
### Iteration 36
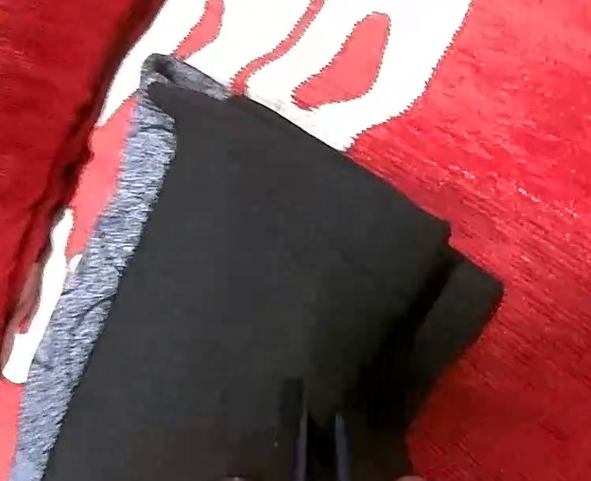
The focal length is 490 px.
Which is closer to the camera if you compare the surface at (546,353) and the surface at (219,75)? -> The surface at (546,353).

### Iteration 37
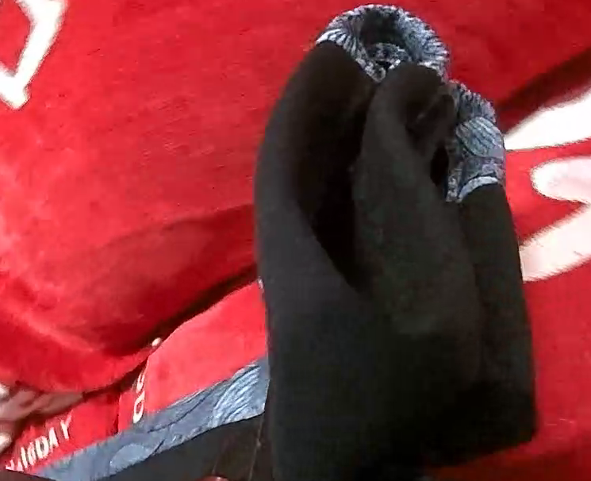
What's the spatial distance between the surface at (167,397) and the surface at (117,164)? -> 22.4 cm.
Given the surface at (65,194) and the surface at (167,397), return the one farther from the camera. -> The surface at (167,397).
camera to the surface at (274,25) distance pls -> 20.5 cm.
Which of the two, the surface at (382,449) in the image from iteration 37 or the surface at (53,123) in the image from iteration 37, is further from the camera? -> The surface at (53,123) in the image from iteration 37.

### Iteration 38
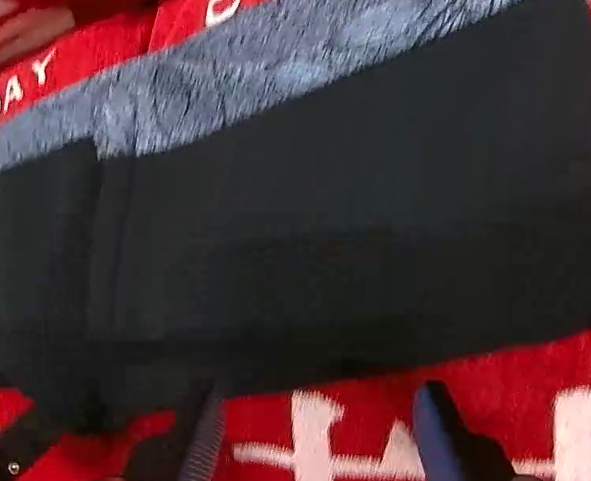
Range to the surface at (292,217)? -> 20.4 cm.
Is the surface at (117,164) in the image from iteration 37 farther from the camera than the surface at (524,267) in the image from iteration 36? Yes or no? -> Yes.
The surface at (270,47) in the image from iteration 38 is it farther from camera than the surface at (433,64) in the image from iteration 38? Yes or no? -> Yes.
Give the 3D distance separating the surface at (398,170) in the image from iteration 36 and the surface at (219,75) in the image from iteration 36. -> 9.6 cm.
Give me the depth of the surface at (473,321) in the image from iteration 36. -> 11.6 cm.
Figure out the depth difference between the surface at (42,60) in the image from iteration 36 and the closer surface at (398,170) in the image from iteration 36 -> 6.8 cm.
